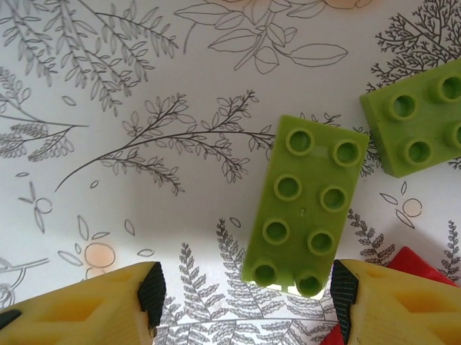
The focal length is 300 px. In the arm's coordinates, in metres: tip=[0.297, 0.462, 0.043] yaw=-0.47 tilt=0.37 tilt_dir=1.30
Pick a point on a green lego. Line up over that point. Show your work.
Green lego: pixel (316, 160)
Going straight down, the gripper lands at: (251, 255)
Error right in the image ~ 0.023 m
Error up in the image ~ 0.034 m
Image right, in the arm's axes = (cos(yaw), sin(yaw)) = (cos(-0.47), sin(-0.47)) = (0.892, -0.453)
Image up, in the arm's axes = (-sin(yaw), cos(yaw)) = (0.453, 0.892)
Move = error right * image right + error up * image up = 0.023 * (0.892, -0.453) + 0.034 * (0.453, 0.892) = (0.036, 0.020) m
Target = tip + move = (0.297, 0.462) + (0.036, 0.020) = (0.333, 0.482) m
Distance to move = sqrt(0.036**2 + 0.020**2) = 0.041 m
Lined up already (within 0.02 m)? 0.041 >= 0.02, so no
